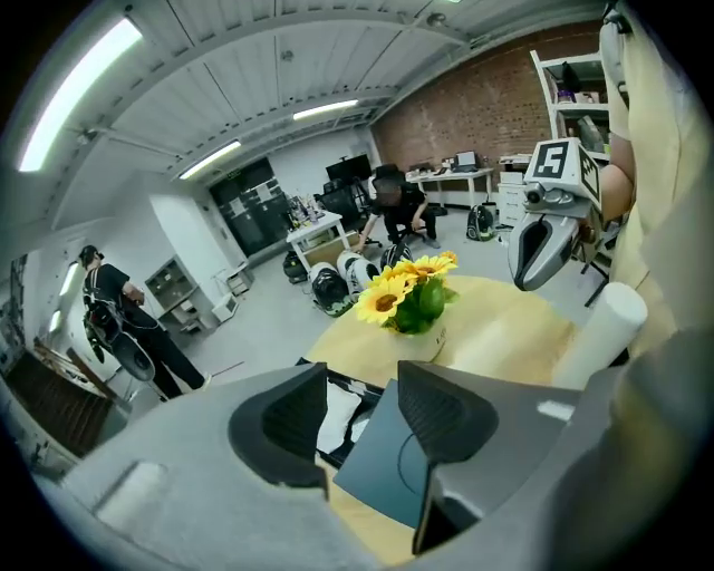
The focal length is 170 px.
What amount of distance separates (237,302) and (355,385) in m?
3.04

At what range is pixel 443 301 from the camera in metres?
0.24

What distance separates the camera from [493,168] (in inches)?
72.74

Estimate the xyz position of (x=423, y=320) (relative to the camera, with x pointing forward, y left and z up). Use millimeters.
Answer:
(258, -104, -65)

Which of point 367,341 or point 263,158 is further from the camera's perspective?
point 263,158

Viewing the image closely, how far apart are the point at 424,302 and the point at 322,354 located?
26.5cm

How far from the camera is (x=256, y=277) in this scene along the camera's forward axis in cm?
328.0

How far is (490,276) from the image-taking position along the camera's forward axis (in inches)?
52.35

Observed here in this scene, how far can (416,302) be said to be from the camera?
0.26m

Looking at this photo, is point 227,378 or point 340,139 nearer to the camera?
point 227,378

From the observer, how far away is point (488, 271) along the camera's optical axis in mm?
1387

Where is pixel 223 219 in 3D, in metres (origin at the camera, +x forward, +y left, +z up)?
(3.483, 3.447, 1.564)

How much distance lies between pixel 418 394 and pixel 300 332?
5.347 ft

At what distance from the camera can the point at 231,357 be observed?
150.0 centimetres

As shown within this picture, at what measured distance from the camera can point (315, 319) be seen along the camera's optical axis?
1.62 m

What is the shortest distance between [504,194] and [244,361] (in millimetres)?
3629

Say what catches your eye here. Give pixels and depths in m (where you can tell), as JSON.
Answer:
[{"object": "sunflowers", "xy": [407, 284], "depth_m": 0.247}, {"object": "lid", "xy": [385, 470]}, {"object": "box", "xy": [348, 378], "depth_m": 0.257}]

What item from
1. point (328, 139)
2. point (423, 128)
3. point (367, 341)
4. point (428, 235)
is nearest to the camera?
point (367, 341)
